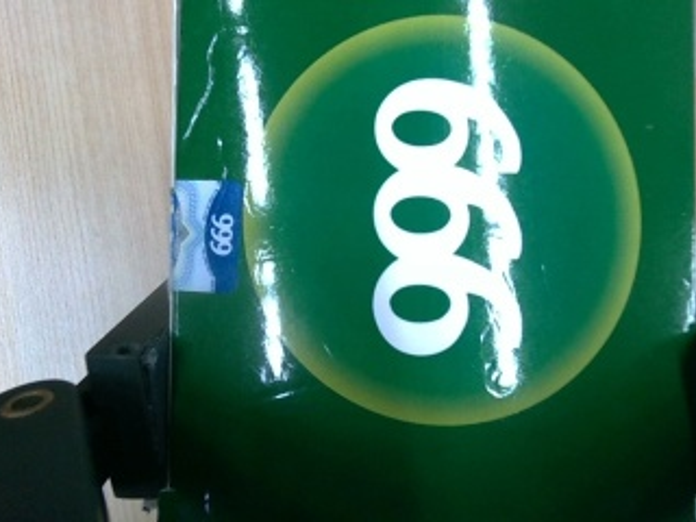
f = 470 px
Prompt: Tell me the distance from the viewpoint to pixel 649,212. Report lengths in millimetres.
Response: 70

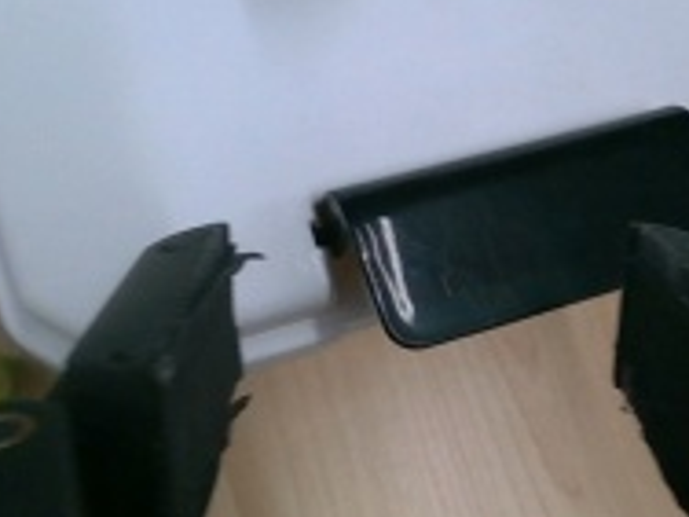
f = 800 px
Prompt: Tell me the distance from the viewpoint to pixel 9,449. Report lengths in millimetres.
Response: 66

